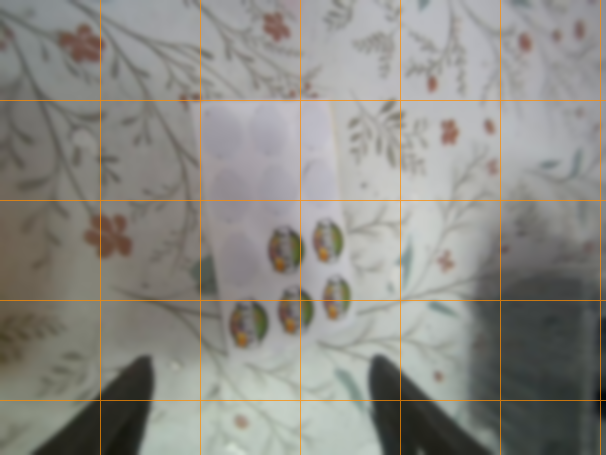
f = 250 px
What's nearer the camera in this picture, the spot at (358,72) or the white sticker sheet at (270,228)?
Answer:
That would be the white sticker sheet at (270,228).
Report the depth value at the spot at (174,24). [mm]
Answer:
109 millimeters, roughly.
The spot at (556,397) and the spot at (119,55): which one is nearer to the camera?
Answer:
The spot at (119,55) is nearer.
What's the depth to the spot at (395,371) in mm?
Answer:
That's 87 millimeters.
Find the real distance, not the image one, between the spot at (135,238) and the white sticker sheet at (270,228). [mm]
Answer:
approx 62 millimeters
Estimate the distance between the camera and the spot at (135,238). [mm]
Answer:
Estimated at 102 millimeters.
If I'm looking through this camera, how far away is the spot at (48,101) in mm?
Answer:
Its depth is about 89 millimeters.
